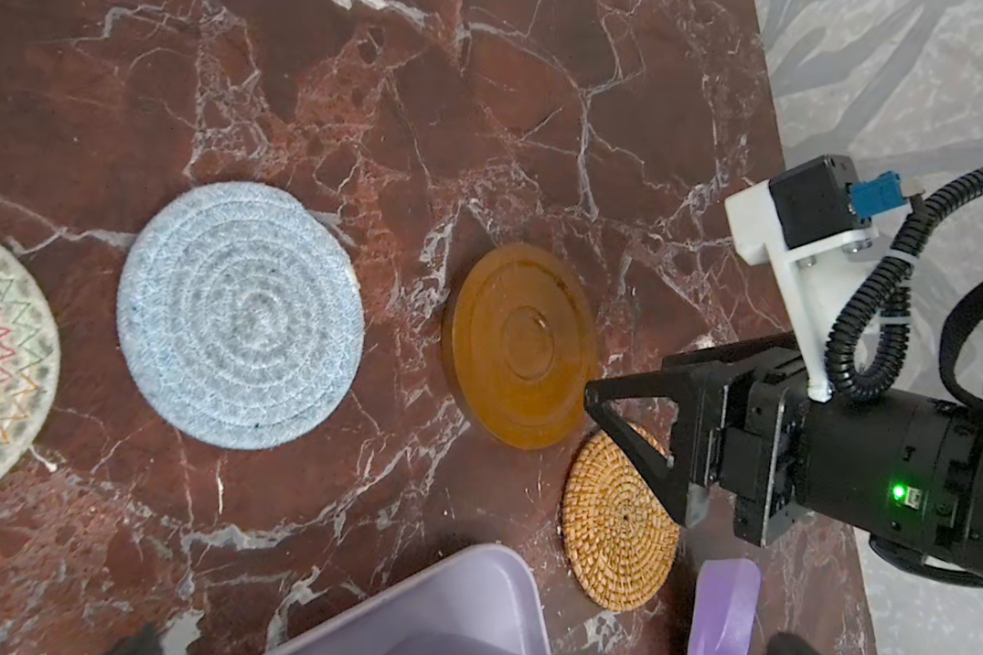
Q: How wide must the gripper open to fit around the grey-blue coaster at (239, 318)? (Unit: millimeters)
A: 106 mm
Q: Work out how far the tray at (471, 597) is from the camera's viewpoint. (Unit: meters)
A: 0.319 m
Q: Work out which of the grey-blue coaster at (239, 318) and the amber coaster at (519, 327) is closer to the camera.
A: the grey-blue coaster
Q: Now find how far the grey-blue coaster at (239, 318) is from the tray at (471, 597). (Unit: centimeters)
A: 17.7 cm
